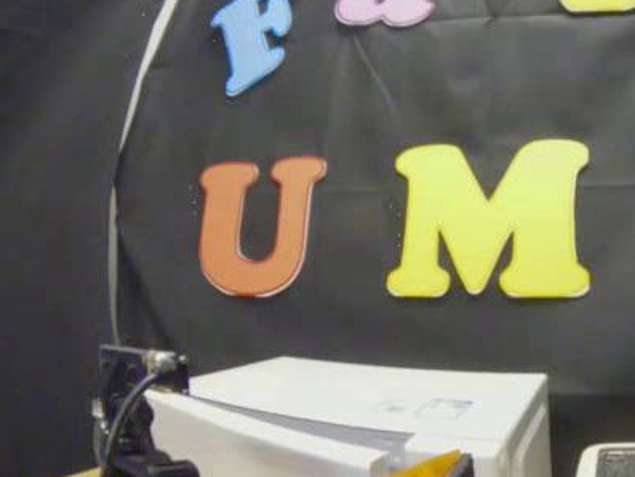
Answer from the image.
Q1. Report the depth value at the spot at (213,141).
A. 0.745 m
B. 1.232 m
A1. B

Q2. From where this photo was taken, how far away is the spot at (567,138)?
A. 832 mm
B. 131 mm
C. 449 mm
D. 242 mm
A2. A

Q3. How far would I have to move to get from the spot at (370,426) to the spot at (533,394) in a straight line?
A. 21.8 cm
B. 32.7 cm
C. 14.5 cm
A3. A

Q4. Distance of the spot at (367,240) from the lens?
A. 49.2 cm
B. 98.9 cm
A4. B

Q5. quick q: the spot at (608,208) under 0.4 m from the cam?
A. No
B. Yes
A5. A

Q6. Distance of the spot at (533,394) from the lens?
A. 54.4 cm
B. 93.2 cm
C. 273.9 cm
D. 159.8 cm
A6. A

